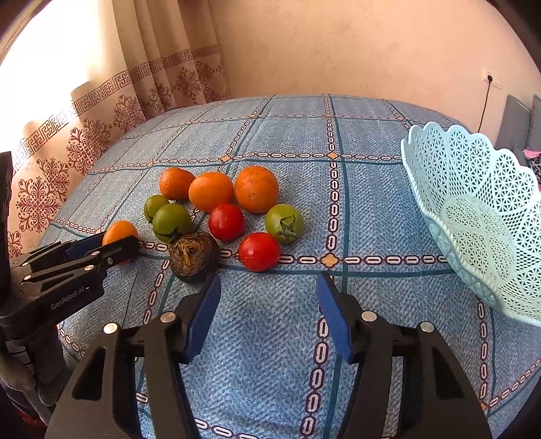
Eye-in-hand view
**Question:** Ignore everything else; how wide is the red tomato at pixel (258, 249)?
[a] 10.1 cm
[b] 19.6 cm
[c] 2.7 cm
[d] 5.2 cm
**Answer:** c

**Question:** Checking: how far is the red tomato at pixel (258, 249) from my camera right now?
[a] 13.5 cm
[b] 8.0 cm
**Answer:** a

